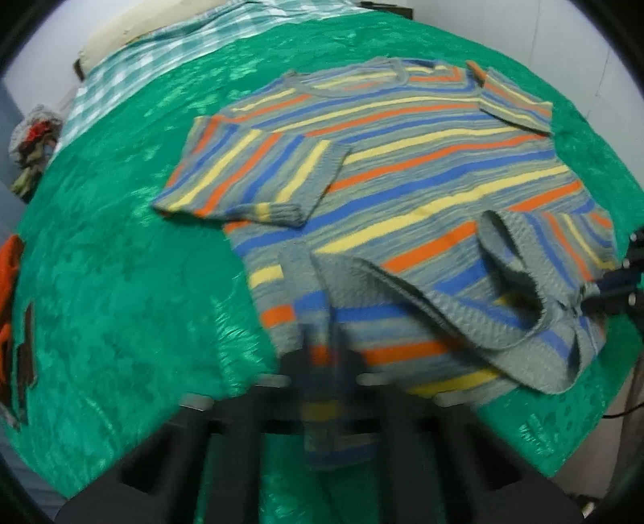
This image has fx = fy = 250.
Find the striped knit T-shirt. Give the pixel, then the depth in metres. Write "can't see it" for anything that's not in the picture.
(x=402, y=169), 0.18 m
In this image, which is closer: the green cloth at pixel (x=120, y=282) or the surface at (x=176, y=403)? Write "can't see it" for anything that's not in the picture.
Closer: the surface at (x=176, y=403)
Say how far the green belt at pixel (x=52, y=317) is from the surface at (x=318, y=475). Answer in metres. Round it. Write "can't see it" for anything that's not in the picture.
can't see it
